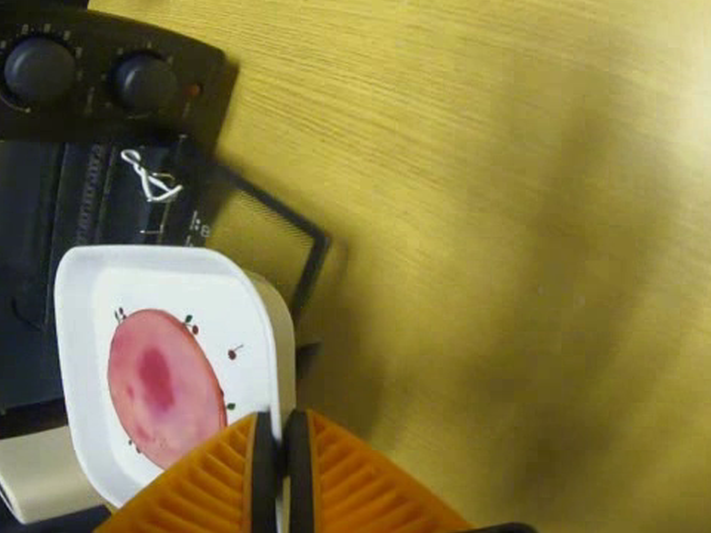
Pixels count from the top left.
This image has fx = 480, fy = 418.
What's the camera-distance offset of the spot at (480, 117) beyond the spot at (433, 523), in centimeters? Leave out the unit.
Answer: 14.3
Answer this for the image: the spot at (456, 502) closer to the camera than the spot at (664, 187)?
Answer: Nope
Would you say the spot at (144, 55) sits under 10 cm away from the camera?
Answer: Nope
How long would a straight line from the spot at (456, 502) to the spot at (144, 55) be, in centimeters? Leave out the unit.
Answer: 37.6
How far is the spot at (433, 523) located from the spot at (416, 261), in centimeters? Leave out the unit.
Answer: 19.4
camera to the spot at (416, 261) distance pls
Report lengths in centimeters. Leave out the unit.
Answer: 27.1
